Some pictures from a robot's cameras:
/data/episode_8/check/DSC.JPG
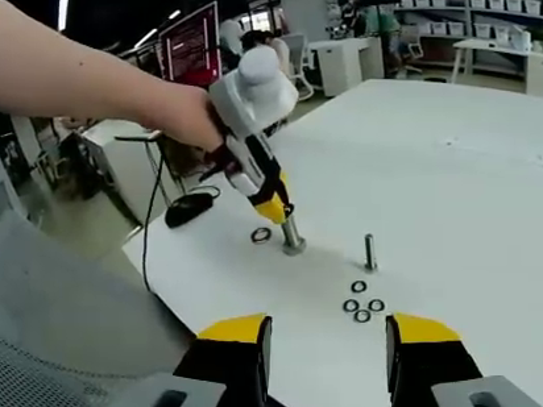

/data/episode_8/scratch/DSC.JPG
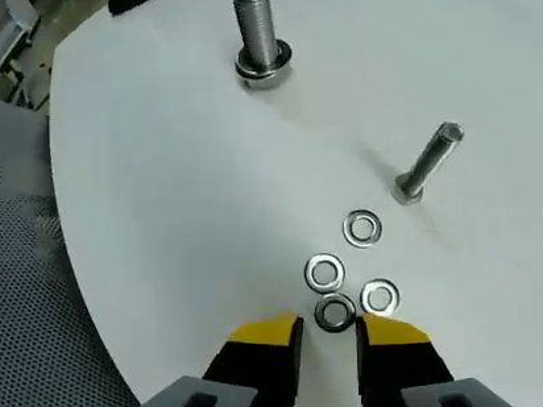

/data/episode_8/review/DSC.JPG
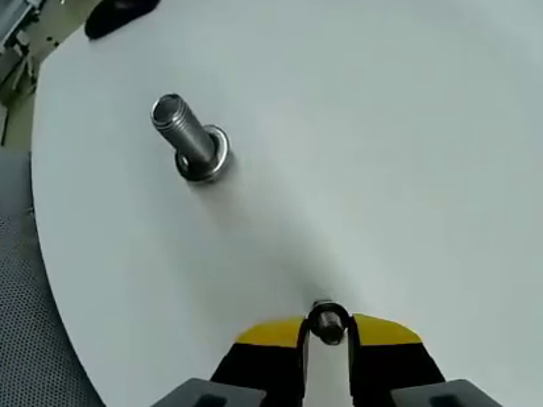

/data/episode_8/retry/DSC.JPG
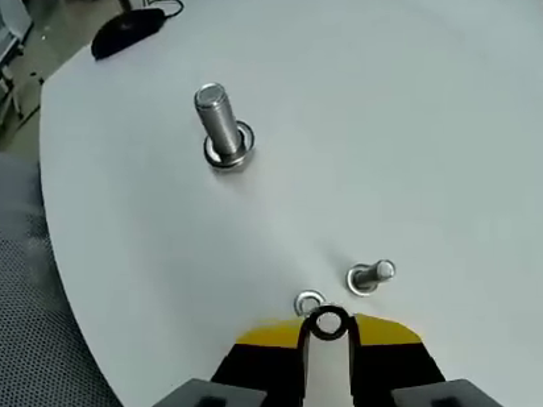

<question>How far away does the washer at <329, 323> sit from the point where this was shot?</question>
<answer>4.8 inches</answer>
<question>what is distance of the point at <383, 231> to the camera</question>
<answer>6.7 inches</answer>
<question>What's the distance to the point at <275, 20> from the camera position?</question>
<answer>10.4 inches</answer>
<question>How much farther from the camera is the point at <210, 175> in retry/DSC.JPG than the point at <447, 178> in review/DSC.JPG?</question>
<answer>1.7 inches</answer>
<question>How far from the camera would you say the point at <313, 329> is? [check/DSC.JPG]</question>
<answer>11.3 inches</answer>
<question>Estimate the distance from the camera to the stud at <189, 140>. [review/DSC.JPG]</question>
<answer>5.4 inches</answer>
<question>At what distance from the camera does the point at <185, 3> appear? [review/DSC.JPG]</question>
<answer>9.6 inches</answer>
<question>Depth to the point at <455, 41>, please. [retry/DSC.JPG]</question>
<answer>9.3 inches</answer>
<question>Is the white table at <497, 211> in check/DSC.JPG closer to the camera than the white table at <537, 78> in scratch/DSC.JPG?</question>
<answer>No</answer>
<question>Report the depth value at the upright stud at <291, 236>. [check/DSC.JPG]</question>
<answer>14.9 inches</answer>
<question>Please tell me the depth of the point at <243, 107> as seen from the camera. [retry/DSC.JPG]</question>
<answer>8.7 inches</answer>
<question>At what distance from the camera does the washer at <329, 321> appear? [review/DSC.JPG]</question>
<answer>4.6 inches</answer>
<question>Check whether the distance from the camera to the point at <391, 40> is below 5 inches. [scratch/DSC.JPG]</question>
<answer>No</answer>
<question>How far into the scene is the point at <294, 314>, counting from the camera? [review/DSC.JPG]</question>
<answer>5.9 inches</answer>
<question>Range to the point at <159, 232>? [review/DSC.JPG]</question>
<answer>6.9 inches</answer>
